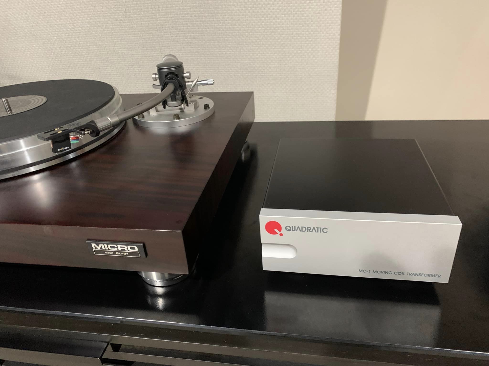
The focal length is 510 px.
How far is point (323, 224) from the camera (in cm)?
45.9
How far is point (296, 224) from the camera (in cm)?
46.4
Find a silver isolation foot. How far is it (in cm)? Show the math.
Pixel: (162, 278)
Endpoints: (139, 275), (187, 277)
Size in pixels = √((187 - 139)² + (277 - 275)²) = 48 px
True size ≈ 4.8 cm
Distance from the camera = focal length × true size / size in pixels = 510 × 4.8 / 48 = 51.0 cm
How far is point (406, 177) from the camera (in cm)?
51.6
